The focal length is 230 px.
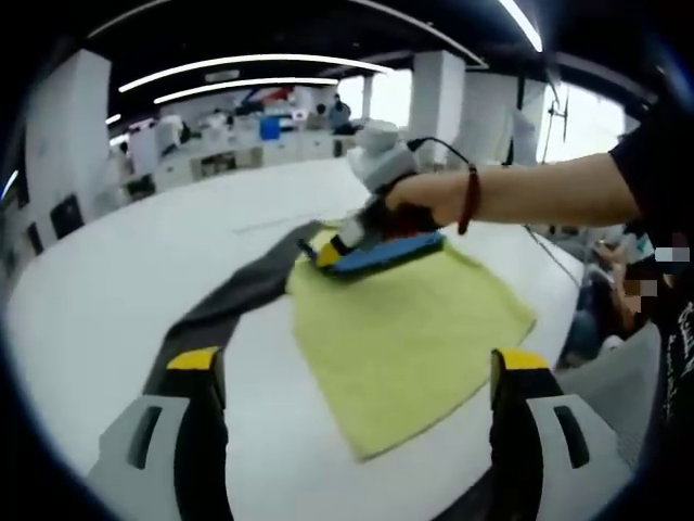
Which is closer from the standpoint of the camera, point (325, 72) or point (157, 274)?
point (157, 274)

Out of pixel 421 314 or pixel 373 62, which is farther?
pixel 373 62

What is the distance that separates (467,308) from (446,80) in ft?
15.359

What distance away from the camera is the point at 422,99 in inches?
146.18

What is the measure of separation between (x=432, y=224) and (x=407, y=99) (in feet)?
18.366

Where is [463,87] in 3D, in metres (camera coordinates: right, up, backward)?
(2.187, 3.391, -3.382)

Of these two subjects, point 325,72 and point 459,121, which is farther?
point 325,72

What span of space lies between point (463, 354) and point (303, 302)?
214mm

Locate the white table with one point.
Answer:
[99, 271]

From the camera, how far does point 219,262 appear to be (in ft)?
1.192

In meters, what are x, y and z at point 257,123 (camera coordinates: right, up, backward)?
(-1.021, 1.365, -1.960)

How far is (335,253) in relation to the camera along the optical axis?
287 mm

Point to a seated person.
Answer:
[640,294]

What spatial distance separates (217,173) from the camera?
12.605 feet

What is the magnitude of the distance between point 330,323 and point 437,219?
174 millimetres

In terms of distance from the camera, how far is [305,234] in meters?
0.442

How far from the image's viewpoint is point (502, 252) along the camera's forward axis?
438mm

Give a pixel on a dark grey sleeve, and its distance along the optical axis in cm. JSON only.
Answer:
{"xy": [233, 303], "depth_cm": 27.2}

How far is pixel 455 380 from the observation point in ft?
0.677

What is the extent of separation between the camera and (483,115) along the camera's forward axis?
360.0 cm
